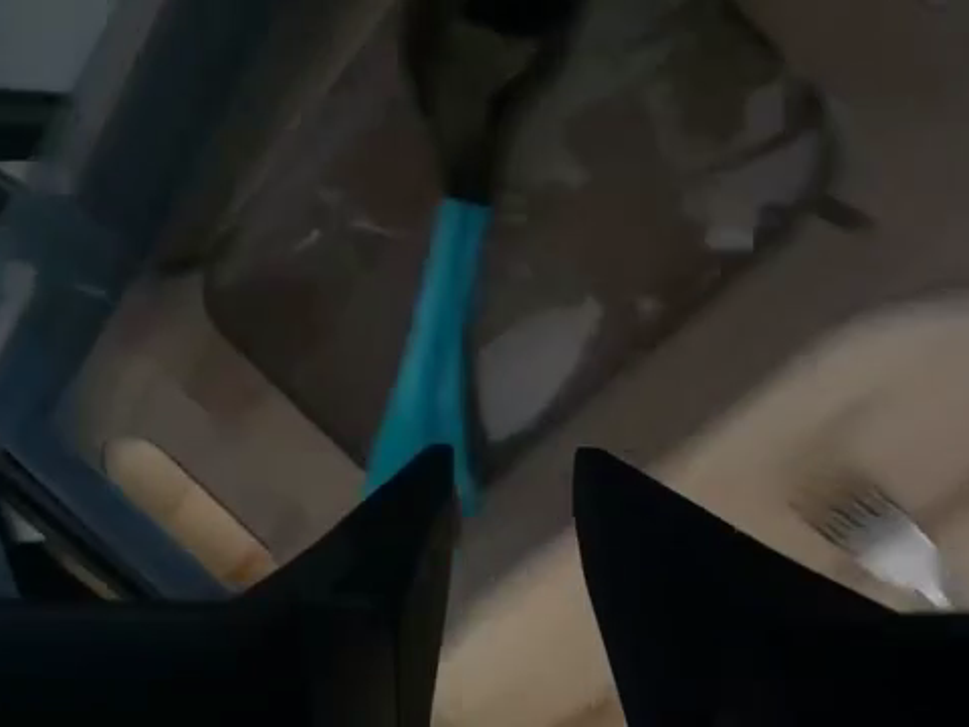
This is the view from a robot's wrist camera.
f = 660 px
Operator: What left-right shift would put the TCP in line with the silver fork, in centimetres? Return JSON. Use signs: + is right.
Robot: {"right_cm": 10.9}
Operator: up or down, gripper frame, gripper line to the silver fork, how far
In centimetres, please. Return JSON. Use signs: + is up.
Robot: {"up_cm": -5.4}
Operator: Where along the depth axis is the silver fork, counting from the camera, in centimetres? Return JSON.
Robot: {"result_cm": 19.8}
